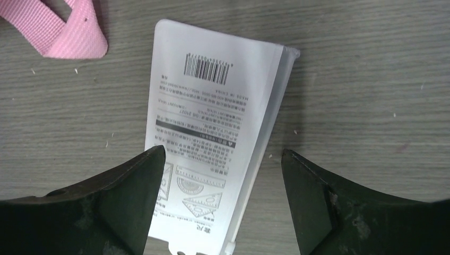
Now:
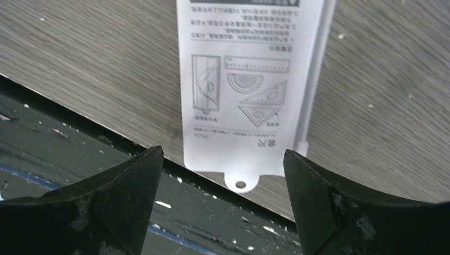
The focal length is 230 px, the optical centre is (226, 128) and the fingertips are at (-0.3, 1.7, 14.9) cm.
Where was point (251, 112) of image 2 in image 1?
[192, 207]
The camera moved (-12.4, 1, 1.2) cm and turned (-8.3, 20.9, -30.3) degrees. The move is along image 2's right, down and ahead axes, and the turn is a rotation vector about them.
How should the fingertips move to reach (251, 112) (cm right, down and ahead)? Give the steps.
Same point in image 1: (192, 207)
Lens distortion: small
With the camera's turn undone = (192, 207) rotated by (8.3, -20.9, 30.3) degrees = (70, 127)
Shift in x = 70 - 251 = -181 px
Pixels from centre = 70 - 226 = -156 px
Depth = (focal length * move right - pixels from centre * move ahead) / shift = (230 * (-12.4) - (-156) * 1.2) / (-181) = (-2852 - (-187.2)) / (-181) = -2664.8 / (-181) = 14.7 cm
Right of the camera = (x - centre x) * depth / focal length = (251 - 226) * 14.7 / 230 = 1.6 cm
Down from the camera = (y - centre y) * depth / focal length = (112 - 128) * 14.7 / 230 = -1.0 cm
From the fingertips = (right, down, depth) - fingertips = (1.6, -1.0, 14.7) - (-0.3, 1.7, 14.9) = (1.9, -2.7, -0.2) cm
If I closed now, would that point be between the fingertips? no
